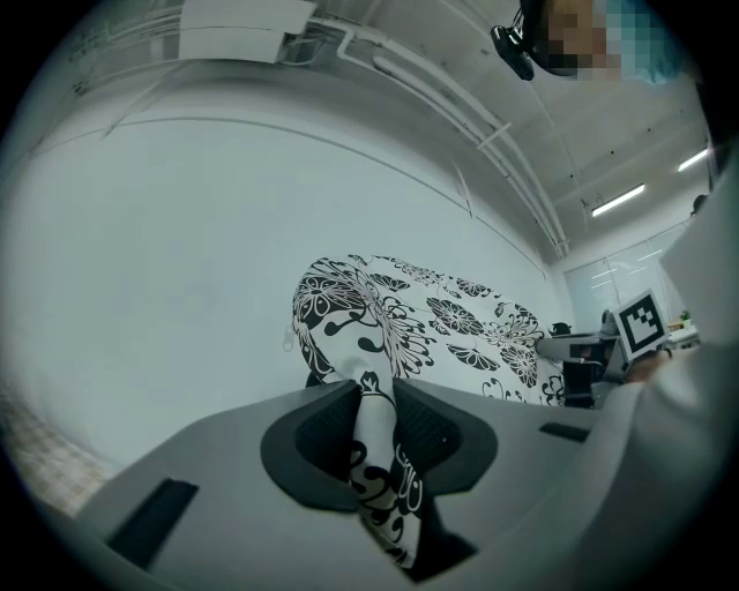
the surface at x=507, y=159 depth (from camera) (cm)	49
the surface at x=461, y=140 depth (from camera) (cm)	42
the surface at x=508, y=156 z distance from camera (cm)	48
